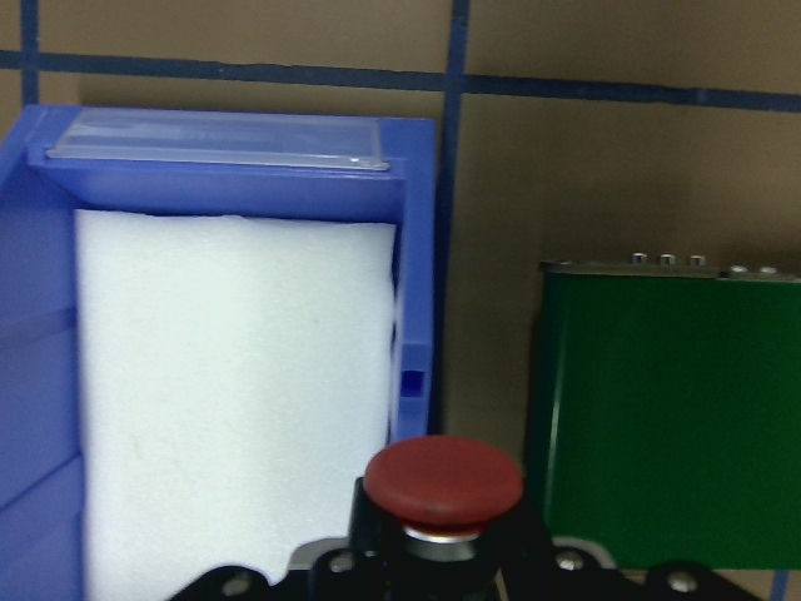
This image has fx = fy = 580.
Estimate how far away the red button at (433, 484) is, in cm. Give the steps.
Real span ≈ 3.7 cm
Edges: (363, 484), (522, 484)
Span in the image = 522 - 363 = 159 px
Distance = focal length · real span / span in the image = 580 · 3.7 / 159 = 13.5 cm
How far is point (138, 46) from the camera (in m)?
0.320
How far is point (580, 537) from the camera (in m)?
0.295
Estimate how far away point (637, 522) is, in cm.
29.4
